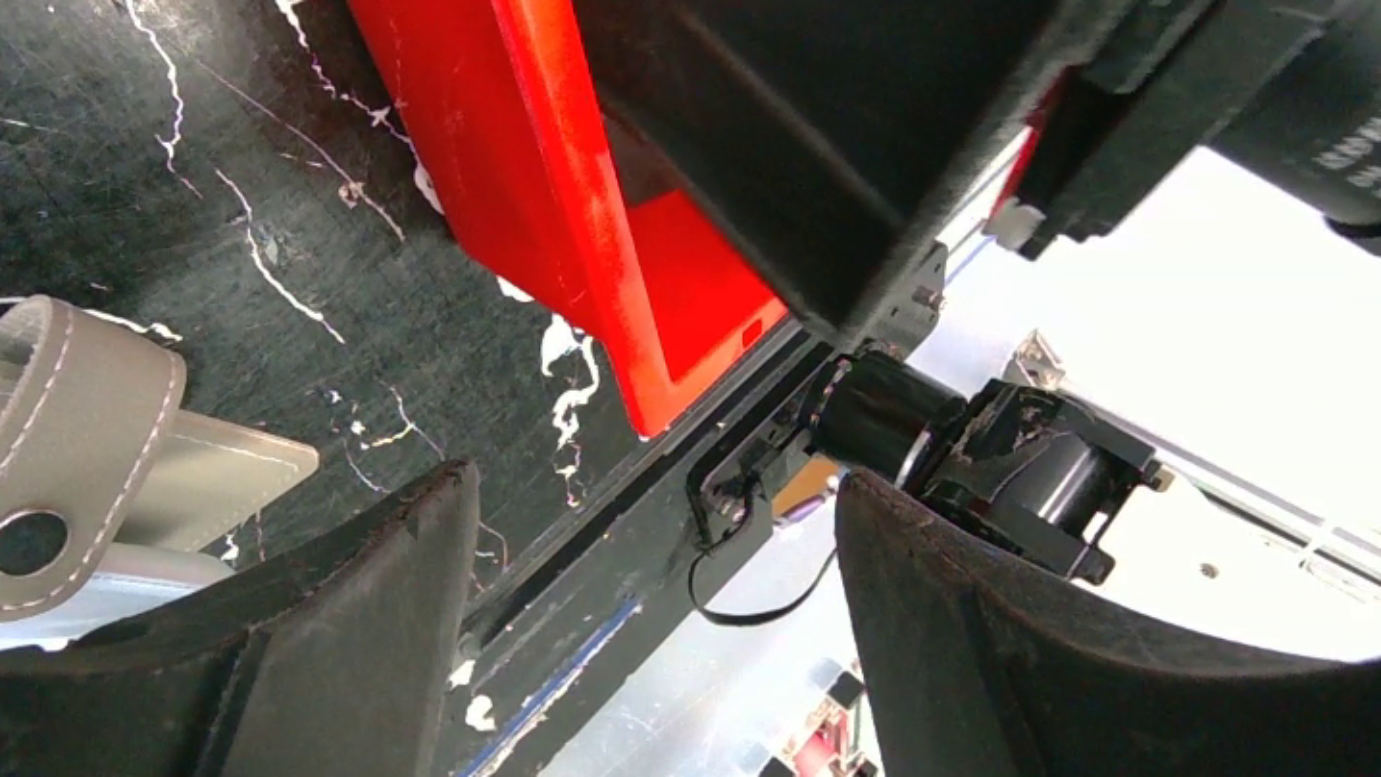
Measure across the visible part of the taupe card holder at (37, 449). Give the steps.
Actual size ≈ 3.5 cm
Opposite edges: (56, 301), (104, 550)
Size in the image = √((104 - 56)² + (550 - 301)²) = 254 px
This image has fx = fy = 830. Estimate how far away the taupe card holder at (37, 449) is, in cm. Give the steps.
Distance from the camera = focal length · actual size / size in the image = 830 · 3.5 / 254 = 11.4 cm
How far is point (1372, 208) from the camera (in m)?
0.119
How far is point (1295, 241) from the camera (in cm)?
49.9
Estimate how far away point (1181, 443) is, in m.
0.662
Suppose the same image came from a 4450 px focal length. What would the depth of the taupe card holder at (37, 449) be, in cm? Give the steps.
Distance from the camera = focal length · actual size / size in the image = 4450 · 3.5 / 254 = 61.3 cm
